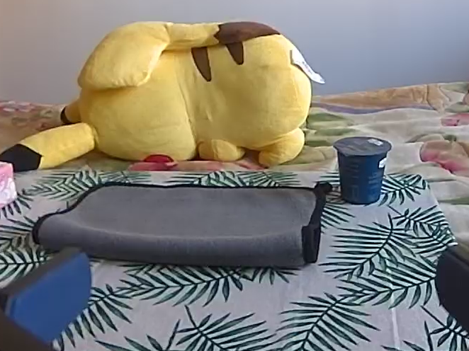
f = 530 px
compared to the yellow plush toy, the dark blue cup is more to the right in this shot.
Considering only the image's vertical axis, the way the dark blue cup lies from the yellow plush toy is down.
